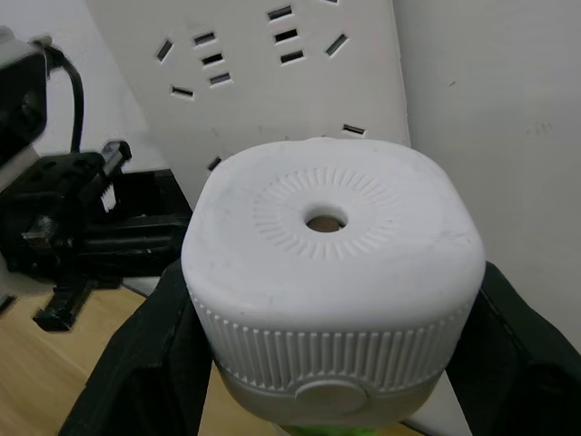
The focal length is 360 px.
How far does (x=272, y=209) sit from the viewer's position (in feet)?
0.24

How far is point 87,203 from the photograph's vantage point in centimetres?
13.6

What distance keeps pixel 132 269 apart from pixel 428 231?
0.11m

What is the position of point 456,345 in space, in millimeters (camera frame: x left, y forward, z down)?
(-35, 76, 28)

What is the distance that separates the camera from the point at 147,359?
0.06 m

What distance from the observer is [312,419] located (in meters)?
0.07

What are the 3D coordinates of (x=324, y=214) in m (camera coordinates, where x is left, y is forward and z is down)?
(-0.007, 0.077, -0.001)

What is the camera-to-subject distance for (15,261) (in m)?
0.13

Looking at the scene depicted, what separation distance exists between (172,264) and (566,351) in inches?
3.13

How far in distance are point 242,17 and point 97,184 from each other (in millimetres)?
93

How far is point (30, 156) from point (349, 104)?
0.13m

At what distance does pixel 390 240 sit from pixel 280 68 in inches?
2.38

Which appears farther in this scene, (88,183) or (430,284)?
(88,183)

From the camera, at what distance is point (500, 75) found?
0.13 meters

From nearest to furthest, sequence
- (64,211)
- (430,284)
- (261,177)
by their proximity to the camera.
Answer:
1. (430,284)
2. (261,177)
3. (64,211)

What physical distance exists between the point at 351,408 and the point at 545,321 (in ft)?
0.13

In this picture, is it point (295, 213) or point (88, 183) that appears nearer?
point (295, 213)

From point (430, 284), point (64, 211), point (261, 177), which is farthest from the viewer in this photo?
point (64, 211)

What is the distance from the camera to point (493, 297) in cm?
6.9

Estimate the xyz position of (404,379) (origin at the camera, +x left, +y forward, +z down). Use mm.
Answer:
(-21, 66, 30)

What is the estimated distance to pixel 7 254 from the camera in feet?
0.43

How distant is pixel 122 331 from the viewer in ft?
0.21
